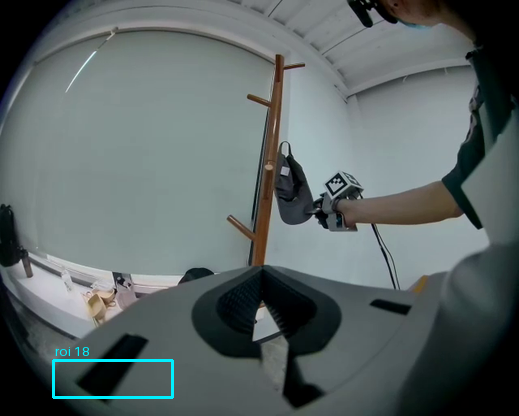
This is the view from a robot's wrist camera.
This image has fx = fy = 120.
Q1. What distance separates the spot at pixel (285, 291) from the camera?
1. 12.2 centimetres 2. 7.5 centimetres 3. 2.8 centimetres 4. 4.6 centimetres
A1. 2.

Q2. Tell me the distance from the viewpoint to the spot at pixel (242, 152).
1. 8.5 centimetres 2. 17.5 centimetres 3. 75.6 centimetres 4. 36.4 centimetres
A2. 3.

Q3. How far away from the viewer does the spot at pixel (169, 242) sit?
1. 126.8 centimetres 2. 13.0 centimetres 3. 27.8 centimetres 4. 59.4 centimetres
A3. 4.

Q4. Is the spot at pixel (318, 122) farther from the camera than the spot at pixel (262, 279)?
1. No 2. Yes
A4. 2.

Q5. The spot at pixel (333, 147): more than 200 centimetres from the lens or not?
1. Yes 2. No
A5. 2.

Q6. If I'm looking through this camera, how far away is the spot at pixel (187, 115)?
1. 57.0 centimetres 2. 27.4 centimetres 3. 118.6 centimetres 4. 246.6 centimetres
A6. 1.

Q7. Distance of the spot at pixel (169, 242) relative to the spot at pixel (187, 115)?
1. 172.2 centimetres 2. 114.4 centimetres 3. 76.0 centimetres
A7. 3.

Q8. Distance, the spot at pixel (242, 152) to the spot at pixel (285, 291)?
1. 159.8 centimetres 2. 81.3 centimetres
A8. 2.

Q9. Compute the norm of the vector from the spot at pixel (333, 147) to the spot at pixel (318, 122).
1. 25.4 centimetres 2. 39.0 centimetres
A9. 1.

